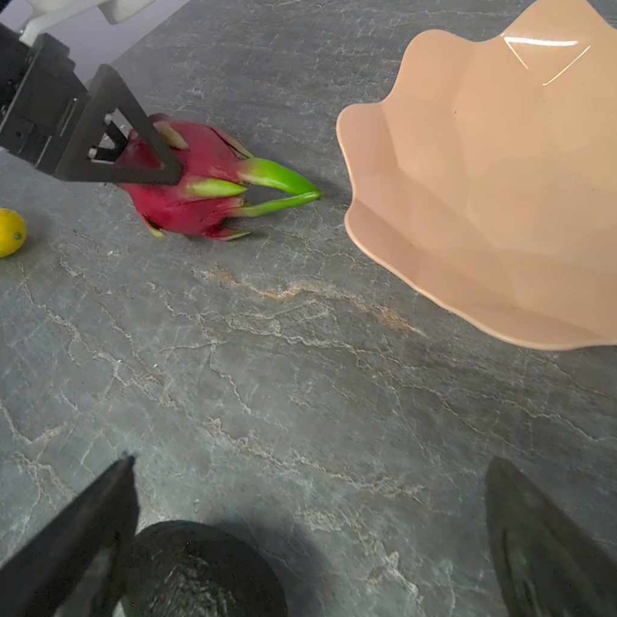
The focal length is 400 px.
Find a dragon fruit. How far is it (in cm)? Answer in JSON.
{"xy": [189, 207], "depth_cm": 29.8}
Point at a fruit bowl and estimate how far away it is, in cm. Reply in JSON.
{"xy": [593, 192], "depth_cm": 26.9}
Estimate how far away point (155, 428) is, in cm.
27.4
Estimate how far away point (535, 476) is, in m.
0.203
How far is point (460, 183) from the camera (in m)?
0.301
